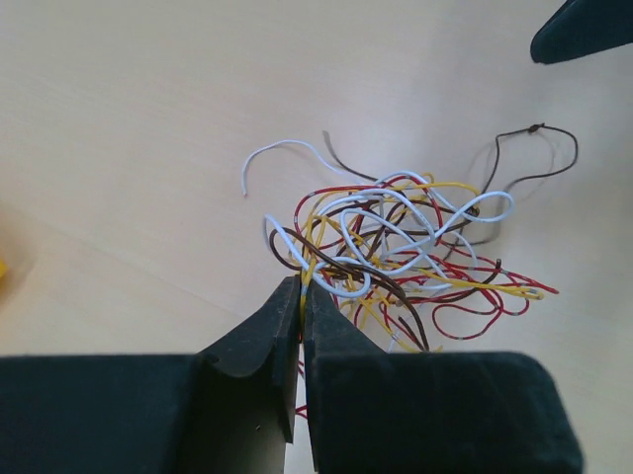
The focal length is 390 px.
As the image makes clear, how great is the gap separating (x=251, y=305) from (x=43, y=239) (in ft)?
0.630

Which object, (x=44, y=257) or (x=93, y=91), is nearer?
(x=44, y=257)

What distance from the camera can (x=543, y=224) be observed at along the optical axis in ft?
0.963

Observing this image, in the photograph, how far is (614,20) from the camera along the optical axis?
0.500 feet

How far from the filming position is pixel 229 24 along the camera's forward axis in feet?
1.156

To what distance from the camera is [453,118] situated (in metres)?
0.316

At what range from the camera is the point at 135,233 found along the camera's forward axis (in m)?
0.321

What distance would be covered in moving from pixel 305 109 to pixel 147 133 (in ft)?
0.459

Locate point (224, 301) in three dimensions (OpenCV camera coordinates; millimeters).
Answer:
(-75, 46, 303)

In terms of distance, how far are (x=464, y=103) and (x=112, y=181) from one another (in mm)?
305

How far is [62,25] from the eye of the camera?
0.368m

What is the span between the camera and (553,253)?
0.948ft

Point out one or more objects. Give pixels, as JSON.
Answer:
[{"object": "cables", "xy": [397, 247]}]

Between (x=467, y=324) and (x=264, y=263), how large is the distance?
160 mm

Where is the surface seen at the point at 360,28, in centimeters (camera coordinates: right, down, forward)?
(3.6, -19.0, 34.0)

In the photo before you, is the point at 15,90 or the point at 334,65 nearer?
the point at 334,65

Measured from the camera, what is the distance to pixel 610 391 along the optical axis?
0.878 feet

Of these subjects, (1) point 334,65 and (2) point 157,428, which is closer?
(2) point 157,428
